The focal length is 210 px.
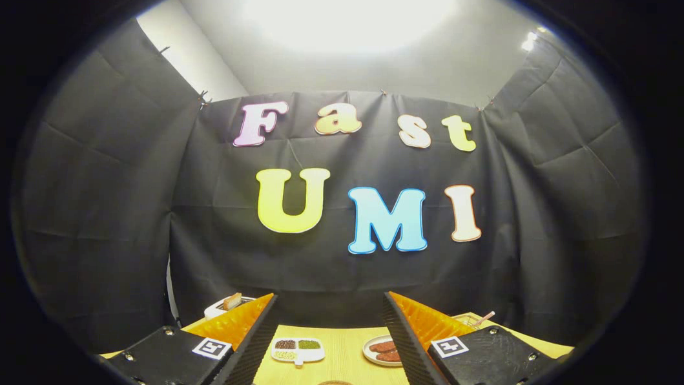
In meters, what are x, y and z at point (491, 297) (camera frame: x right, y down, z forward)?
(0.778, 0.577, 0.742)

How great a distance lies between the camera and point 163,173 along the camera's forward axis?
28.82 inches

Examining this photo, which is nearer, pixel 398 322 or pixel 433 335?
pixel 433 335

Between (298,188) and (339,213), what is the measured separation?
20.5cm

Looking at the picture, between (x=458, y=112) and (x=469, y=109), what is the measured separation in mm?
127

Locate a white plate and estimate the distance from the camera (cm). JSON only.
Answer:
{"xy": [383, 351], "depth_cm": 42.5}

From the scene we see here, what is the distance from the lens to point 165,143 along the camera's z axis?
74.1cm

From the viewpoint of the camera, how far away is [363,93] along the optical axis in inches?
44.56

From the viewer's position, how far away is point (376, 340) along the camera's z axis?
485mm

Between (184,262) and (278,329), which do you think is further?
(184,262)

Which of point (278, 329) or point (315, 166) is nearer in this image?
point (278, 329)

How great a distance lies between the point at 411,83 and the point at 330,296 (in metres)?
2.152

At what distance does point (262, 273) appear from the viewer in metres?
0.725

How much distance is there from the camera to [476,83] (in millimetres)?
1594

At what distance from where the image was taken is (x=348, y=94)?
3.661ft

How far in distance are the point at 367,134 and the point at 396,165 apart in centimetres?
22.1

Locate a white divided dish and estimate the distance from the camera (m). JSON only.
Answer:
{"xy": [298, 350], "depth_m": 0.434}

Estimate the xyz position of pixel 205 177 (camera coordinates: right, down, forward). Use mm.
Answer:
(-635, -95, 842)

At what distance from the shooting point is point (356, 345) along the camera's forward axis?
48.9 cm
